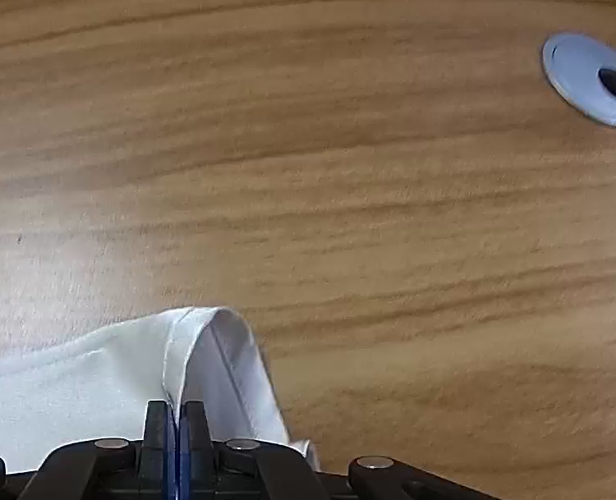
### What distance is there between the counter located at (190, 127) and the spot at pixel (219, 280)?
61 mm

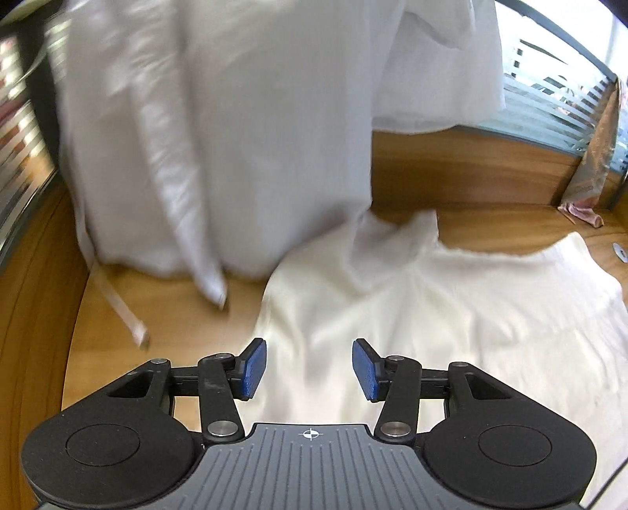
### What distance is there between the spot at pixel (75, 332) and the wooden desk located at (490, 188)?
592 mm

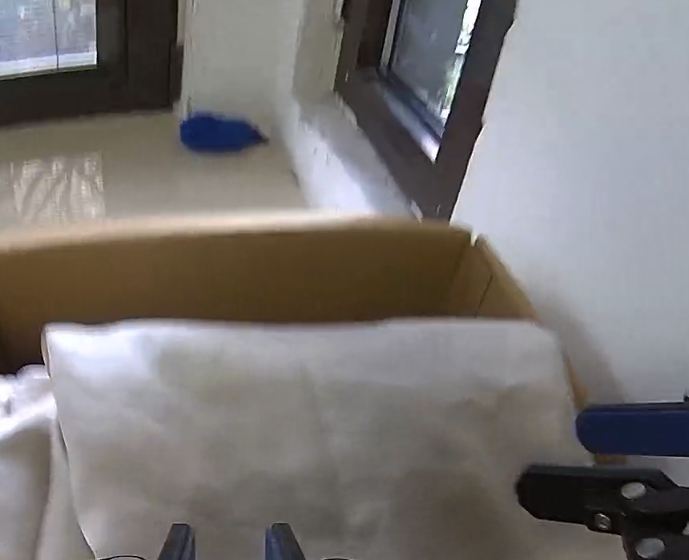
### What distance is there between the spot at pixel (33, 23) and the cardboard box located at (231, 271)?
805 mm

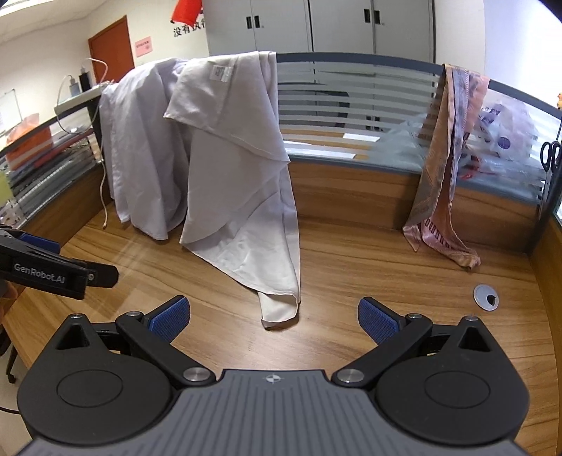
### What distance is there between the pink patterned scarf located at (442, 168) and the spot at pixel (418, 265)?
182 mm

